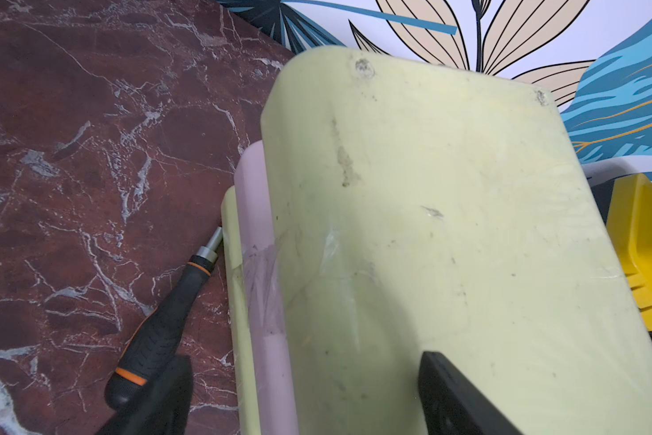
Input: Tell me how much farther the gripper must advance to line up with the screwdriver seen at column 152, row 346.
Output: 98 mm
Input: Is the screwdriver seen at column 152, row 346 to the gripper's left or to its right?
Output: Left
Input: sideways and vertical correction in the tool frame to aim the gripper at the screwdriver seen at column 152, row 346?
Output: Left by 120 mm, then down by 118 mm
